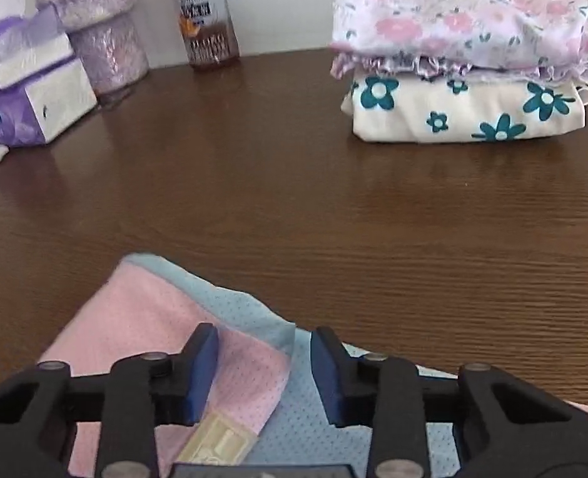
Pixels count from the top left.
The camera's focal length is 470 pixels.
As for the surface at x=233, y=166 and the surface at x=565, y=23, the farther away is the surface at x=233, y=166.
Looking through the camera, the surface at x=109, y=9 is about 48.4 cm away.
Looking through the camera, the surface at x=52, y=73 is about 43.0 cm away.
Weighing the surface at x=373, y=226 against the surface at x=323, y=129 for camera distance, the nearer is the surface at x=373, y=226.
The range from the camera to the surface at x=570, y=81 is 24.8 cm.
